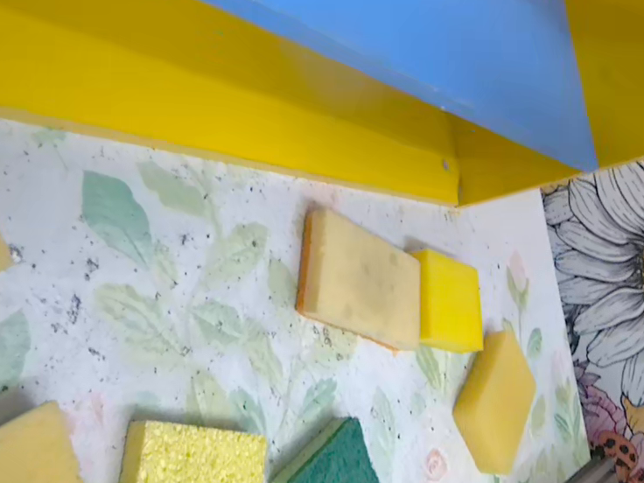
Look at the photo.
If I'm looking through this camera, how far away is the spot at pixel (608, 280), in m? Format: JSON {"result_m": 0.798}
If I'm looking through this camera, how far away is the spot at pixel (425, 213), in m? Format: JSON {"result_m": 0.541}
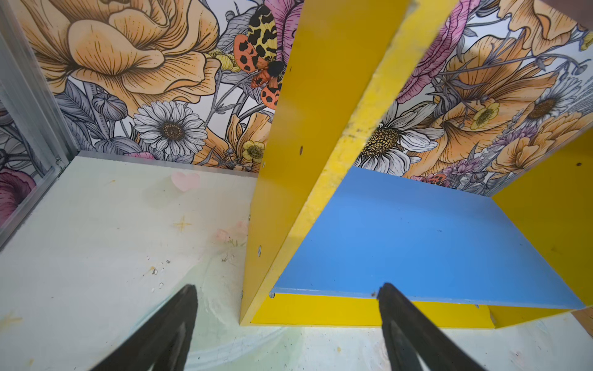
If I'm looking through this camera, how far away is the spot at pixel (440, 77), in m? Format: JSON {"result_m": 0.407}
If I'm looking through this camera, how far away is the spot at pixel (119, 185), in m? Format: JSON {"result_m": 0.369}
